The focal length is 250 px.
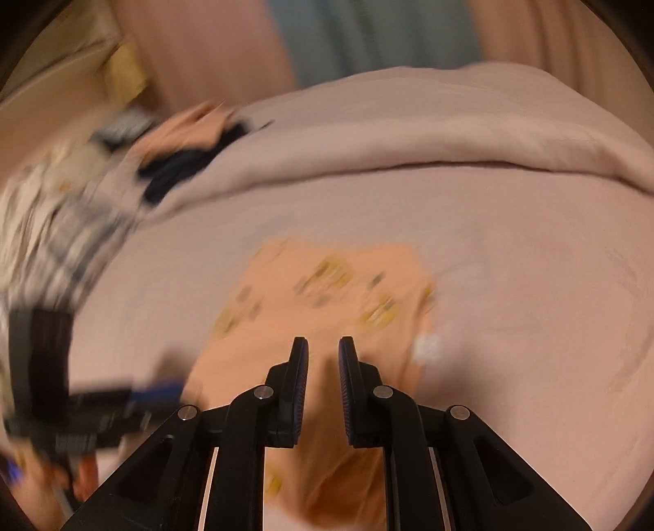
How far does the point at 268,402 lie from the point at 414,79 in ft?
2.678

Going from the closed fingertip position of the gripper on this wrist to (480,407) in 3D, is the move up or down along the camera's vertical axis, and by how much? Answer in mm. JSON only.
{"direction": "down", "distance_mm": 48}

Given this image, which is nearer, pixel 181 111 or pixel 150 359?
pixel 150 359

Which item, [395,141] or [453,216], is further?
[395,141]

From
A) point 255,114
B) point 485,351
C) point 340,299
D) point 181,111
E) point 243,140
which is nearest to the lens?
point 485,351

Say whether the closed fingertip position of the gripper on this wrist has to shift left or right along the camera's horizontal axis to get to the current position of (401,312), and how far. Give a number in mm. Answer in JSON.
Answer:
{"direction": "right", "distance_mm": 54}

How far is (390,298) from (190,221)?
461mm

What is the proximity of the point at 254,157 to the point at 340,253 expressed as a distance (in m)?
0.290

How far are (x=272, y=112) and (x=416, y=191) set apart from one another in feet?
1.951

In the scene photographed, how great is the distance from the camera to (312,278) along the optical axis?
8.69 inches

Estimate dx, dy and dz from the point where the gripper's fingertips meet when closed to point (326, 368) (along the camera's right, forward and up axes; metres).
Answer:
(-0.001, 0.032, -0.022)

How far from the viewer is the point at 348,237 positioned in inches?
10.93

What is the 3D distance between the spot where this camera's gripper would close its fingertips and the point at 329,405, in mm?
43

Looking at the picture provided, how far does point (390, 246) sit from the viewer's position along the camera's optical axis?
0.230m

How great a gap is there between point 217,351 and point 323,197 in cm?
25.2

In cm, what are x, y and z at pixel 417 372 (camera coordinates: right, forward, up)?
(6.4, 16.0, -6.4)

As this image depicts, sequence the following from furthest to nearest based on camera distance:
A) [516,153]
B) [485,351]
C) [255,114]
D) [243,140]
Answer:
[255,114], [243,140], [516,153], [485,351]

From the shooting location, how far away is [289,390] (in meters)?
0.080

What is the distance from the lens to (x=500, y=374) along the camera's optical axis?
13.8 cm

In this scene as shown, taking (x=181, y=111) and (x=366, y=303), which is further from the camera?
(x=181, y=111)

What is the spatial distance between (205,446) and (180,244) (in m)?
0.448

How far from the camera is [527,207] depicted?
216 millimetres

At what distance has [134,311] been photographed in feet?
1.120

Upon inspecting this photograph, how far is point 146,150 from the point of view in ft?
1.365

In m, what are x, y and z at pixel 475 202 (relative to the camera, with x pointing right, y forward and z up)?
(0.174, 0.247, 0.091)

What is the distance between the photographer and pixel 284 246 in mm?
261

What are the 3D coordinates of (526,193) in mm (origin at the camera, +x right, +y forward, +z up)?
(253, 229, 111)
